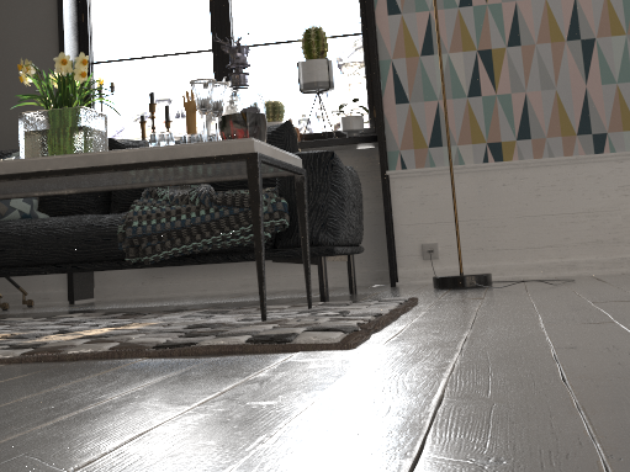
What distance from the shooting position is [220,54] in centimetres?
620

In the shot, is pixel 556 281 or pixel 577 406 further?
pixel 556 281

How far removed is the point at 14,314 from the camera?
5104 mm

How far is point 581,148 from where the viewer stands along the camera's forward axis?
5.67 metres

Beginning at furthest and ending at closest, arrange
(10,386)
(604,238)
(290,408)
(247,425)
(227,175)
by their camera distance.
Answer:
1. (604,238)
2. (227,175)
3. (10,386)
4. (290,408)
5. (247,425)

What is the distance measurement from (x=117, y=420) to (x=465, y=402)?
0.42 m

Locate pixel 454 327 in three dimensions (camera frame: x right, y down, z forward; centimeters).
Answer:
(32, 21, 263)

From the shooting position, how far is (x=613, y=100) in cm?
565

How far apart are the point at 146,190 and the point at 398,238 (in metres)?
1.69

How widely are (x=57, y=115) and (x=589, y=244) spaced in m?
3.22

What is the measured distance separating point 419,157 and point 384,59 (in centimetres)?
56

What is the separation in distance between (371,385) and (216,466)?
0.57 metres

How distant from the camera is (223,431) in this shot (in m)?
1.24

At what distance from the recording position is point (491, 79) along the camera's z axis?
5747mm

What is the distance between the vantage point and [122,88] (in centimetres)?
3848

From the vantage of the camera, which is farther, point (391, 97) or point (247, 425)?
point (391, 97)

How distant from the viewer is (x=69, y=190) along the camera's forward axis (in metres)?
3.72

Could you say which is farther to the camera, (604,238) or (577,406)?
(604,238)

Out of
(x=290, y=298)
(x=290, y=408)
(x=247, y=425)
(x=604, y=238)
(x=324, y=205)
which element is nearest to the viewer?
(x=247, y=425)

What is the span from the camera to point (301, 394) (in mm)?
1522

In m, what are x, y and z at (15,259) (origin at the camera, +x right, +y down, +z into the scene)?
(-1.20, 0.10, 4.37)

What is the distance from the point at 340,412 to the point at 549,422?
0.25 meters

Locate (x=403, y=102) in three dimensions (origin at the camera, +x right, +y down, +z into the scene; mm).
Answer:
(474, -708, 5825)
